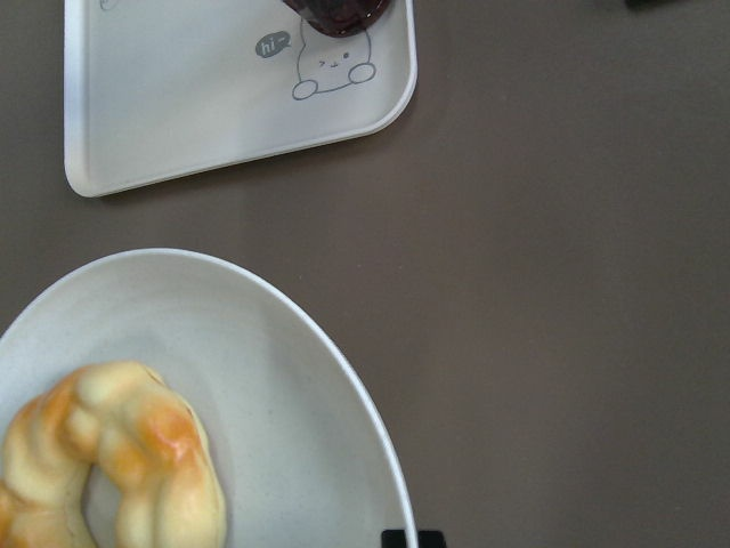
Say how much deeper the spot at pixel (251, 162) sits than the spot at pixel (481, 88). [m] Format: JSON
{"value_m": 0.072}
what depth is the spot at pixel (154, 426) at
[m] Format: JSON
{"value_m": 0.171}
Can you tell me which is farther away, the spot at pixel (108, 462) or the spot at pixel (648, 135)? Format: JSON
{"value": "spot at pixel (648, 135)"}
